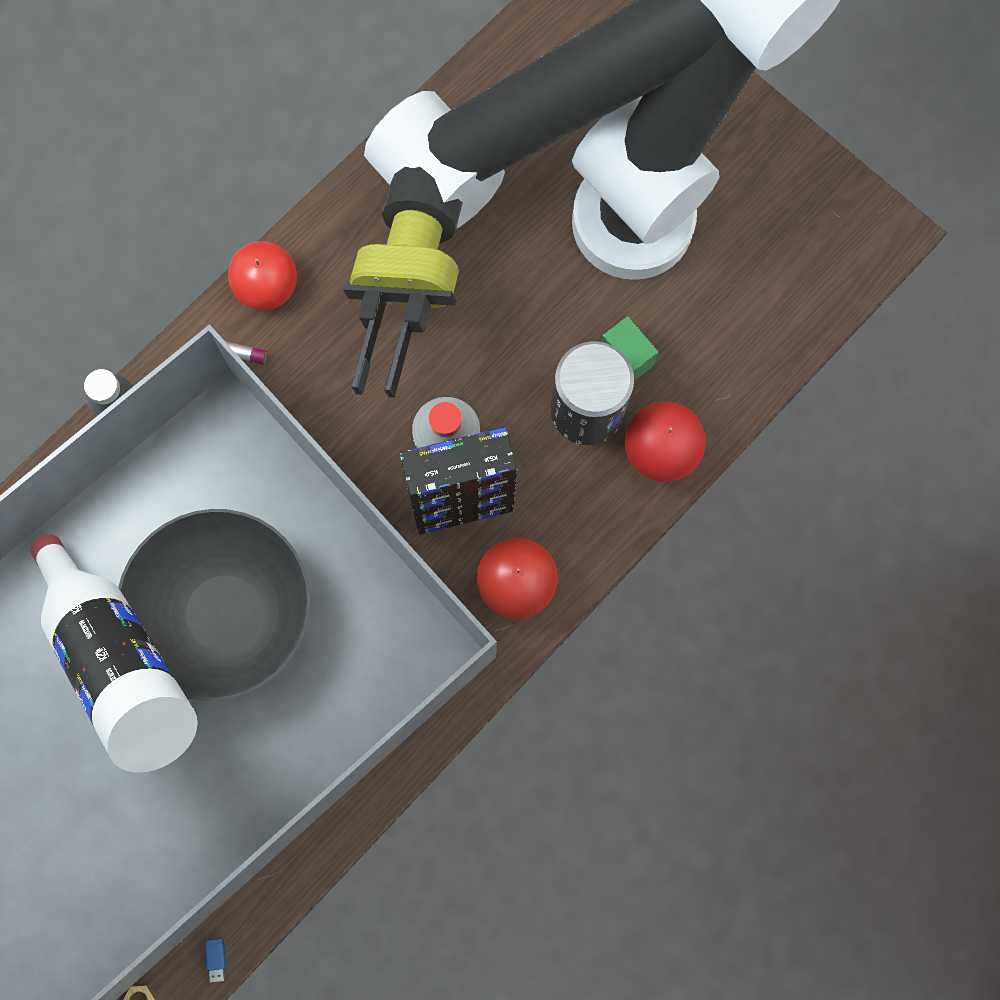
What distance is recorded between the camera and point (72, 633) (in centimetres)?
125.5

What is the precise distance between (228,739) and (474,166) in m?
0.594

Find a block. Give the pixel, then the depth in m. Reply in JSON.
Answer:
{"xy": [632, 346], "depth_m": 1.442}

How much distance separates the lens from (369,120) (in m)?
2.386

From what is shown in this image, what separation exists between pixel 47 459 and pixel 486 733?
3.278 ft

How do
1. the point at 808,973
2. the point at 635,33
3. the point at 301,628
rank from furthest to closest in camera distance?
the point at 808,973, the point at 301,628, the point at 635,33

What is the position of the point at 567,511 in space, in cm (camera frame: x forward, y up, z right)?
(144.8, -1.1, 6.7)

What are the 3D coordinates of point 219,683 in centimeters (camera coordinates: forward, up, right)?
(137.7, -17.3, -26.5)

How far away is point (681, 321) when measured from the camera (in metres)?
1.494

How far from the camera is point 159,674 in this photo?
3.964ft

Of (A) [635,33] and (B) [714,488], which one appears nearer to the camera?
(A) [635,33]

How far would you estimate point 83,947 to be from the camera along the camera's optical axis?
134.9 cm

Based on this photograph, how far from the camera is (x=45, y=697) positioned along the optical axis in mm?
1399

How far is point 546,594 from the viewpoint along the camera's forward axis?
4.508 ft

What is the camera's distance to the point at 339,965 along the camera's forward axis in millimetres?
2091

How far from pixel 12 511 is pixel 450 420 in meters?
0.418

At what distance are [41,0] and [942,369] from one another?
1.593 metres

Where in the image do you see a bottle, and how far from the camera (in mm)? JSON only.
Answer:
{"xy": [112, 664], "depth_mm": 1210}
